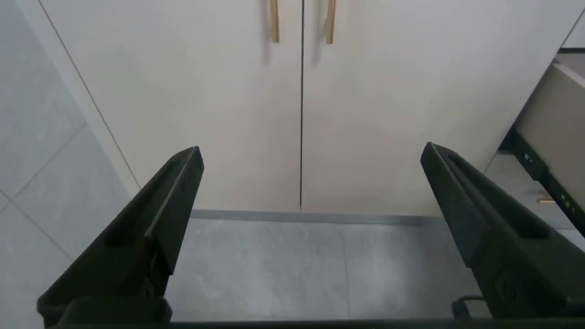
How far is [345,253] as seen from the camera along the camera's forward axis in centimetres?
82.6

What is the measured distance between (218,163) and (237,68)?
0.243 m

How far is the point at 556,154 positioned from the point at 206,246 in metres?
0.815

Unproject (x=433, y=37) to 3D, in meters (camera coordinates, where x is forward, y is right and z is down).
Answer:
(0.460, 0.229, -0.210)

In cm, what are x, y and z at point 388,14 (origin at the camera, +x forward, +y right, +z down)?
(44.0, 15.1, -23.5)

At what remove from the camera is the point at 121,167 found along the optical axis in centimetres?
70.5

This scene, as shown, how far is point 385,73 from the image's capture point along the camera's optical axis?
19.97 inches

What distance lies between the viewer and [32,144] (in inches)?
19.60

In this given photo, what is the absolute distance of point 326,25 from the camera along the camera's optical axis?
439mm

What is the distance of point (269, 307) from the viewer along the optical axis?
0.732 meters

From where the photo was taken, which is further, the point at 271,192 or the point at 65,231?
the point at 271,192

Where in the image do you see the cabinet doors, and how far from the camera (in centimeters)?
(302,91), 54.4 centimeters

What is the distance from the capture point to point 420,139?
23.72 inches

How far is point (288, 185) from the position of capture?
72.2 centimetres

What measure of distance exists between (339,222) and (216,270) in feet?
1.242

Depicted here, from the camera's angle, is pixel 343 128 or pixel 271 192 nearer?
pixel 343 128

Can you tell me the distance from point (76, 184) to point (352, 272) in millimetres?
679

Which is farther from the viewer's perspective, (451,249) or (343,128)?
(451,249)
